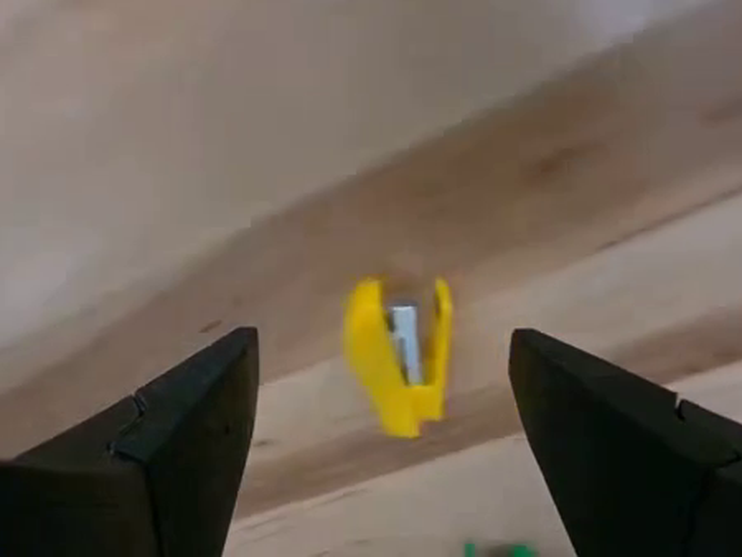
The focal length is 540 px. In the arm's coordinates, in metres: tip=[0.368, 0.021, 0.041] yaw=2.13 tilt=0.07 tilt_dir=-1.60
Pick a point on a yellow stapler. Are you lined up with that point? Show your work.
Yellow stapler: pixel (399, 356)
Spot straight below the gripper: (379, 306)
Gap right in the picture ≈ 0.005 m
Gap up in the picture ≈ -0.013 m
Picture right, in the arm's axes = (cos(yaw), sin(yaw)) = (cos(2.13), sin(2.13)) = (-0.531, 0.848)
Picture up, in the arm's axes = (-sin(yaw), cos(yaw)) = (-0.848, -0.531)
Move = gap right × picture right + gap up × picture up = 0.005 × (-0.531, 0.848) + (-0.013) × (-0.848, -0.531) = (0.008, 0.011) m
Target = tip + move = (0.368, 0.021) + (0.008, 0.011) = (0.376, 0.032) m
Distance to move = √(0.008² + 0.011²) = 0.014 m
Lined up (within 0.02 m)? 0.014 < 0.02, so yes
